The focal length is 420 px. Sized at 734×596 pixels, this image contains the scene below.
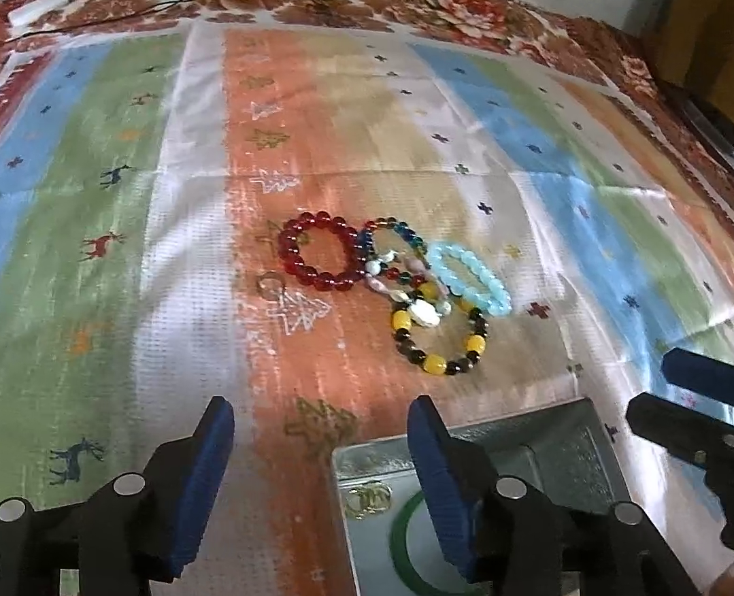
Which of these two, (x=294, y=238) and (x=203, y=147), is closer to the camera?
(x=294, y=238)

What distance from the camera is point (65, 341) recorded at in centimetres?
21.3

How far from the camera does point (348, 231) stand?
1.068 feet

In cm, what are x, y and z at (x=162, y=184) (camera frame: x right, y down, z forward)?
(-17.1, -9.8, 31.5)

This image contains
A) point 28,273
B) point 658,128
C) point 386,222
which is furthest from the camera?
point 658,128

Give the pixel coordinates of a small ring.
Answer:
[270, 284]

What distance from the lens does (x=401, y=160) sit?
1.312 feet

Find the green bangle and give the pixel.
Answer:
[400,543]

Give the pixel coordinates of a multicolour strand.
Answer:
(394, 256)

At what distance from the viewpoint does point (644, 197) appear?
1.667 ft

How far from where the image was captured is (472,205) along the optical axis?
0.380 metres

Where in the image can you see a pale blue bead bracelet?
(469,278)

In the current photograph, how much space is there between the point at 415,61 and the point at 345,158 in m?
0.334

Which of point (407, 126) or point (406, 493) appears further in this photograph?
point (407, 126)

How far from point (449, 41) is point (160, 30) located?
54.4 cm

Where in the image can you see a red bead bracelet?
(320,258)

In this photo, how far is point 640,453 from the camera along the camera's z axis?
0.243 meters

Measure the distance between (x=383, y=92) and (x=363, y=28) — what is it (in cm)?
28.5

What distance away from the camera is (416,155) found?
41.2 centimetres

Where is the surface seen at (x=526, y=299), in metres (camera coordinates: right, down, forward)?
(0.131, 0.001, 0.324)

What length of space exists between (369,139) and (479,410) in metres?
0.292

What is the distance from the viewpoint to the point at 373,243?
0.328m
